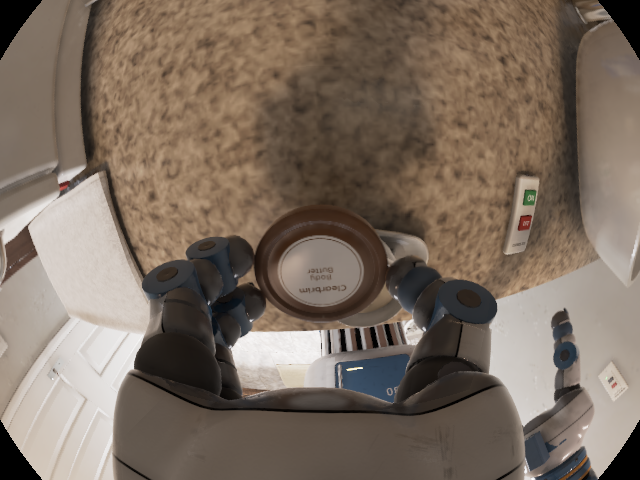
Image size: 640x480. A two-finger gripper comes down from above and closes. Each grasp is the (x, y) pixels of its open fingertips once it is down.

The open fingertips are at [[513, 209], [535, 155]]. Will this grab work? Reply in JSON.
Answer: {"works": false, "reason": "finger_hits_object"}

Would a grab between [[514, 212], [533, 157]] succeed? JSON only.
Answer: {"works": false, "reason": "finger_hits_object"}

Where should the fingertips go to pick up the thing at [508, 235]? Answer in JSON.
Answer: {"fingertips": [[501, 215], [531, 229]]}

